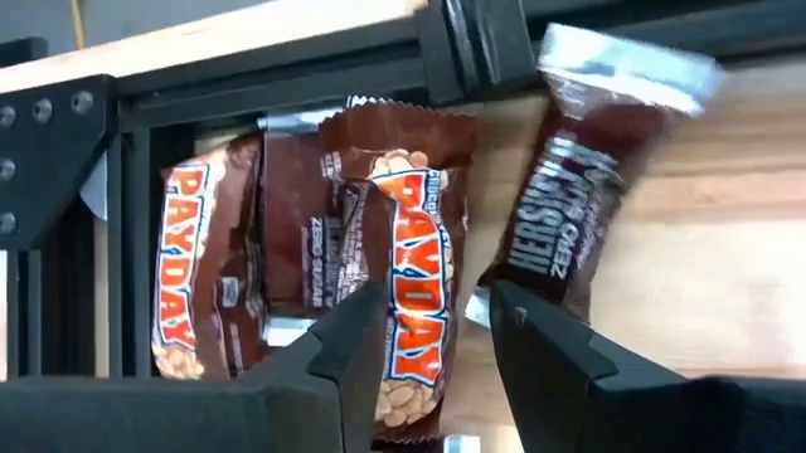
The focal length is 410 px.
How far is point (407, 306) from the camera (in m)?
0.099
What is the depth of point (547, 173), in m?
0.098
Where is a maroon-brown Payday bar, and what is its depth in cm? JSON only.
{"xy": [208, 300], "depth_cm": 12.1}
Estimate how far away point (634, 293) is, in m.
0.108
